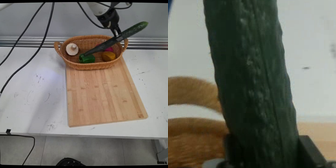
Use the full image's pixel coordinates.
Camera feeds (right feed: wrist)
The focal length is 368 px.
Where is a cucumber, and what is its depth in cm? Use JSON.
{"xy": [252, 76], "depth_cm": 14.9}
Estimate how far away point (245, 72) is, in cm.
14.9
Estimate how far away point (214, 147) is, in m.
0.364
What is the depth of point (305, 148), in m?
0.155
